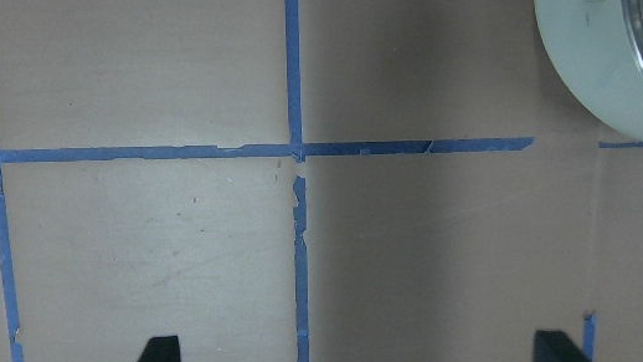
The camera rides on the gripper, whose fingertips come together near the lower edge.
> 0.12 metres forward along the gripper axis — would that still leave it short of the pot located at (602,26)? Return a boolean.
True
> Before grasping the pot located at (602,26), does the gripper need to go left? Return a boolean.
False
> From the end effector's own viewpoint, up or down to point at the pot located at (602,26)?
Up.
